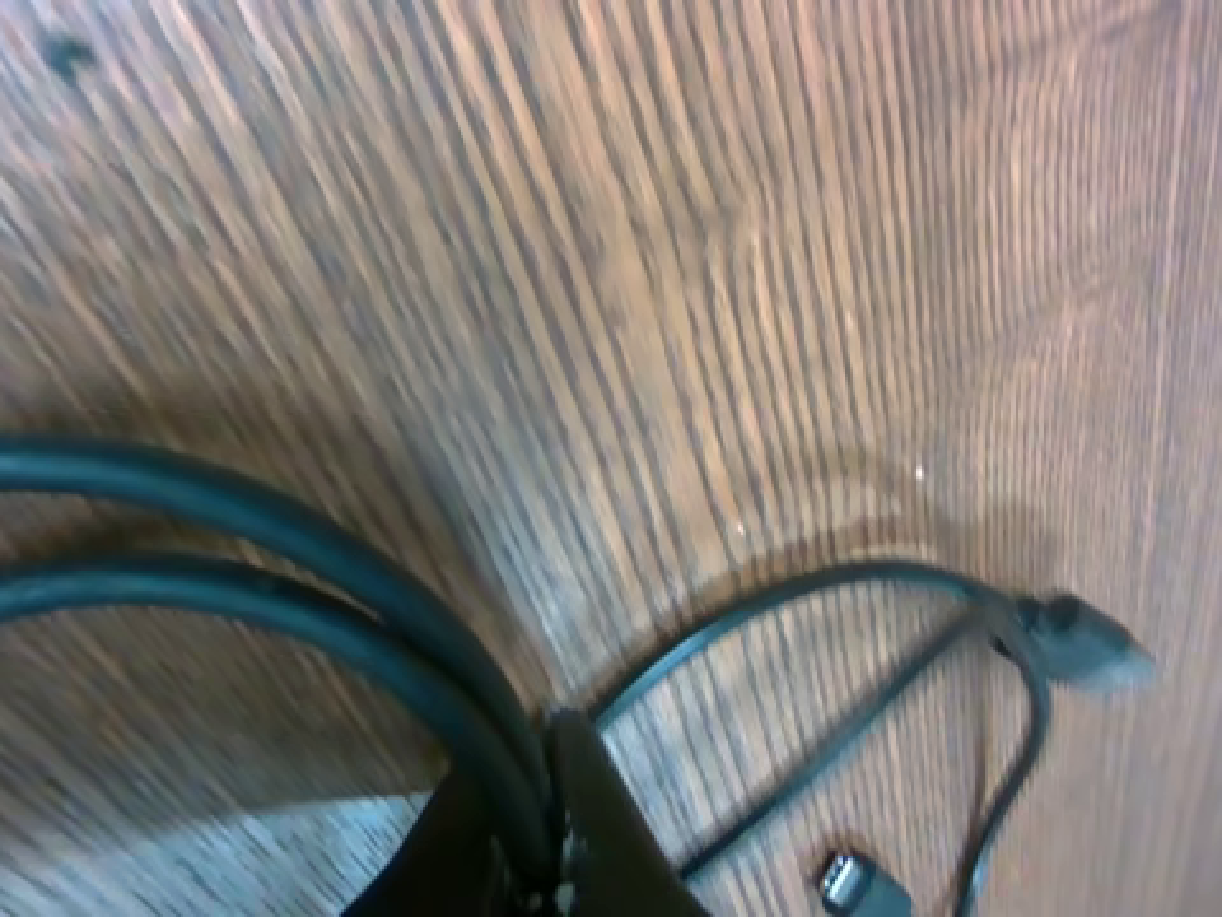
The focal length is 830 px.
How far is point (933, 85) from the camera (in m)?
0.10
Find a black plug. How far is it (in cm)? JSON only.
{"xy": [1080, 627], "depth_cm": 14.8}
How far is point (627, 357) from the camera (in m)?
0.09
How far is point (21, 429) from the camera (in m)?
0.06
